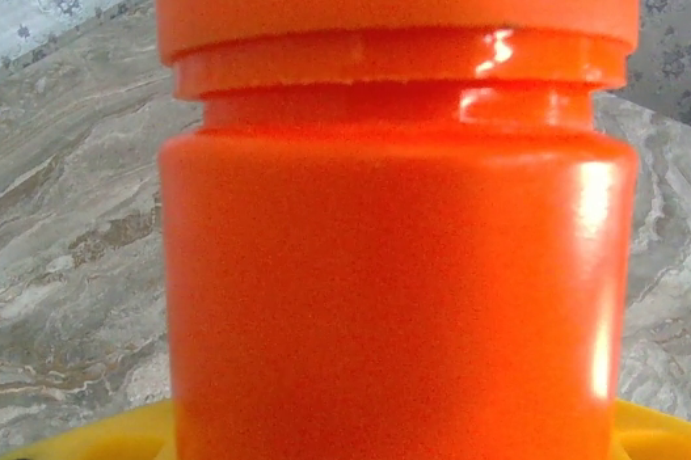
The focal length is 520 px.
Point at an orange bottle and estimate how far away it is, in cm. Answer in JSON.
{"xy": [396, 337], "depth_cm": 4.6}
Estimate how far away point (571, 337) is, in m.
0.050
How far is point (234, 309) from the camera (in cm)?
4.9
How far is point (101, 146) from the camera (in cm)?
43.7
